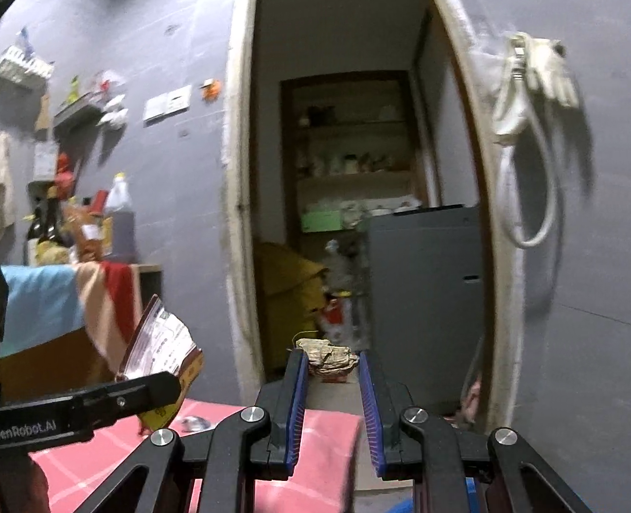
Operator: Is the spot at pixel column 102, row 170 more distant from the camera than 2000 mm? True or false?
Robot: false
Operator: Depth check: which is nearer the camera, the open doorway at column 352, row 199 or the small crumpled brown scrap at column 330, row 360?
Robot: the small crumpled brown scrap
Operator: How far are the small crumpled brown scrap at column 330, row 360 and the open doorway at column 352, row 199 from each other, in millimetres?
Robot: 1933 mm
